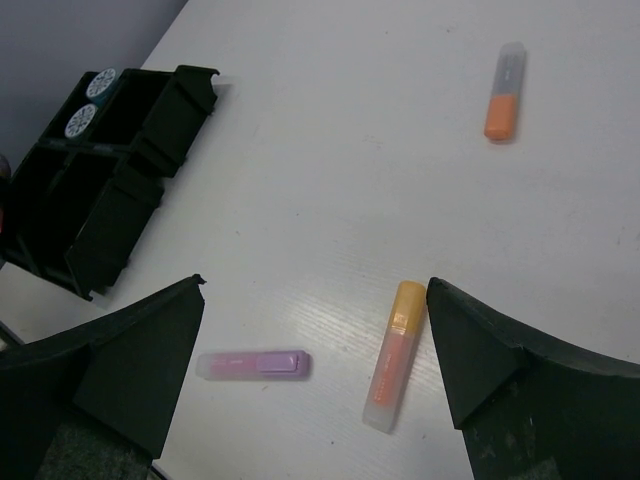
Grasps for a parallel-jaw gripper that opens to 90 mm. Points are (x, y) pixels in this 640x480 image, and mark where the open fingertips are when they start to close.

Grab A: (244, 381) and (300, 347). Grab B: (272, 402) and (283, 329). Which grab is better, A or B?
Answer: B

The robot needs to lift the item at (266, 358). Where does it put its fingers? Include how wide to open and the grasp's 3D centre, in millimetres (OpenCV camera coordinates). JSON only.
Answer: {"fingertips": [[270, 389], [274, 341]], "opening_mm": 42, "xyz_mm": [-52, 117, 359]}

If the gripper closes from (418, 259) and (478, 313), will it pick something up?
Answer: No

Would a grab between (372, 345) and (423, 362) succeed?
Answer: Yes

